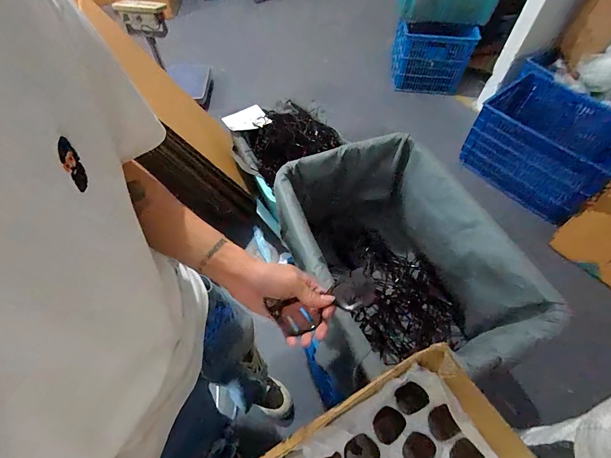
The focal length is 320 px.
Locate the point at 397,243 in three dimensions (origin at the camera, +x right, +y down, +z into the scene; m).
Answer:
(0.299, 0.048, 1.033)

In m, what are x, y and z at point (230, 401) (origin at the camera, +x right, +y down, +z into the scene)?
(-0.256, 0.593, 1.093)

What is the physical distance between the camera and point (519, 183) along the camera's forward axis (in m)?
1.63

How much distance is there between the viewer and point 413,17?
2.07m

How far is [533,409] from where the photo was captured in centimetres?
66.0

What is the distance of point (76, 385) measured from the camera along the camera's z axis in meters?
0.24

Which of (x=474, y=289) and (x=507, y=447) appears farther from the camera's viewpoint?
(x=474, y=289)

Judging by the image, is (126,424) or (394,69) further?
(394,69)

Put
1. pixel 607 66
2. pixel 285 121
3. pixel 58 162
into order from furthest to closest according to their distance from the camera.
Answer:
pixel 607 66
pixel 285 121
pixel 58 162

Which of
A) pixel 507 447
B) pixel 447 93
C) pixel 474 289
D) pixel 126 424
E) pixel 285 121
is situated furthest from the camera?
pixel 447 93

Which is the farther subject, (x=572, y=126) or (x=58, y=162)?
(x=572, y=126)

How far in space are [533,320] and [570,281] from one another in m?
1.10

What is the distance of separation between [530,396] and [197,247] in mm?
733

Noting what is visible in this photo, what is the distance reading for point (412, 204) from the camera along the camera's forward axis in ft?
3.08

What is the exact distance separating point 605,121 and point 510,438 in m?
1.89

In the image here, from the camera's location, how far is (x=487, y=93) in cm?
235.6

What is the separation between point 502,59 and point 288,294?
2705mm

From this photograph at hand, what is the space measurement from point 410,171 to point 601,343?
0.59 m

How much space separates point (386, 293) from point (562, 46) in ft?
7.02

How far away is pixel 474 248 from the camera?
2.705ft

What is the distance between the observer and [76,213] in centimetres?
24.0

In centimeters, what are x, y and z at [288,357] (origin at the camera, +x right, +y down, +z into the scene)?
(-6.5, 48.8, 120.8)

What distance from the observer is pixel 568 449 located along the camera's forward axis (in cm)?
51.6
